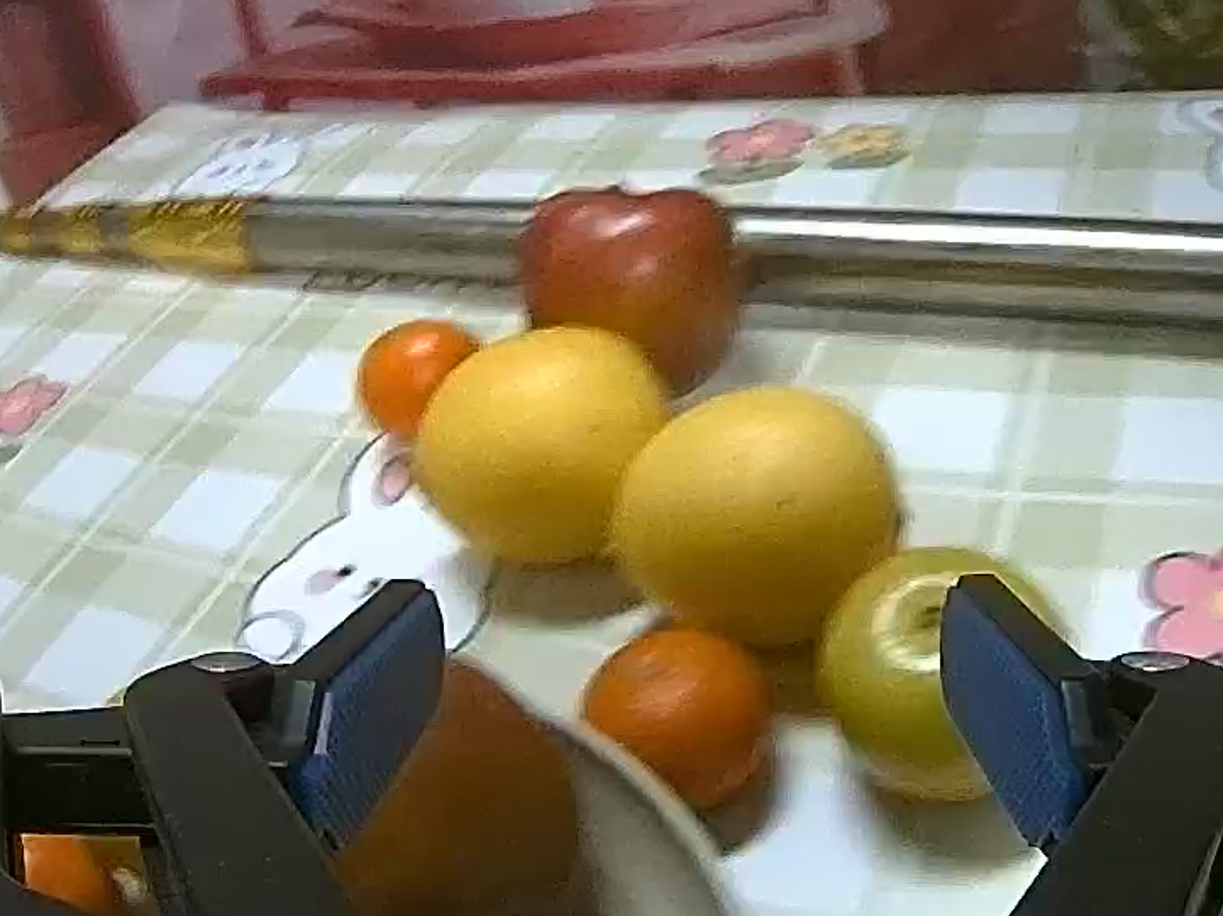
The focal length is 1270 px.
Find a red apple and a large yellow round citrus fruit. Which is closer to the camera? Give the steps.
Red apple: pixel (642, 263), depth ≈ 32.2 cm
Large yellow round citrus fruit: pixel (746, 515), depth ≈ 24.6 cm
Comparison: 24.6 < 32.2
Closer: large yellow round citrus fruit
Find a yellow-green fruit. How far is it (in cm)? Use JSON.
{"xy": [878, 654], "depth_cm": 21.8}
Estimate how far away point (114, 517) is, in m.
0.362
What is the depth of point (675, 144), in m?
0.505
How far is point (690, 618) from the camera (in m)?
0.253
